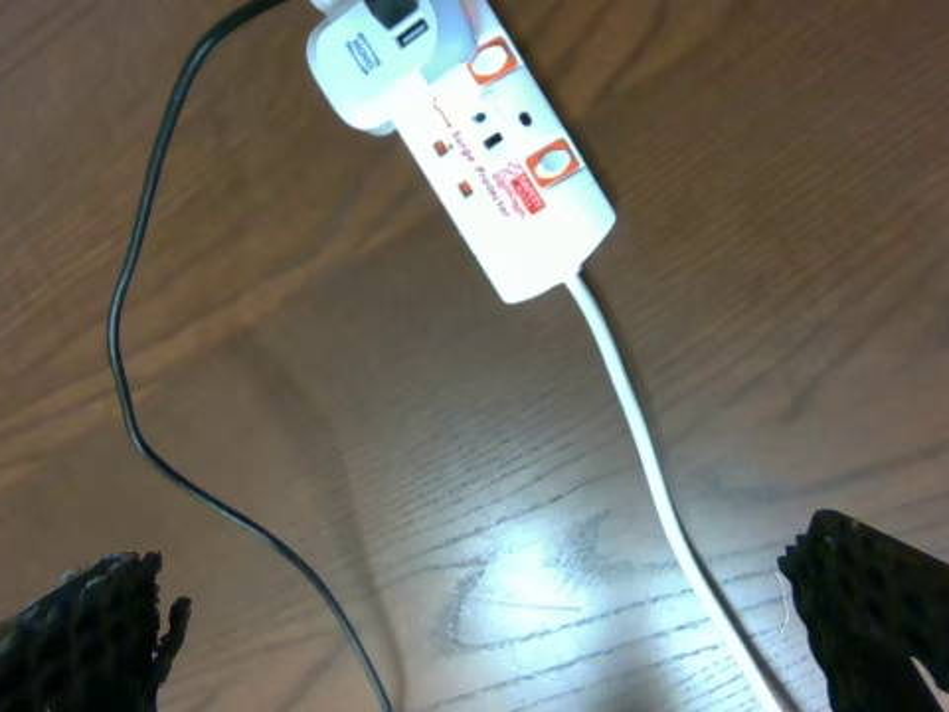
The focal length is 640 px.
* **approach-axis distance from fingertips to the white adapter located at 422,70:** 0.214 m
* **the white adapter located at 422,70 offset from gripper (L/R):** left: 0.014 m
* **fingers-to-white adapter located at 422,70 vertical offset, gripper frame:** up: 0.068 m
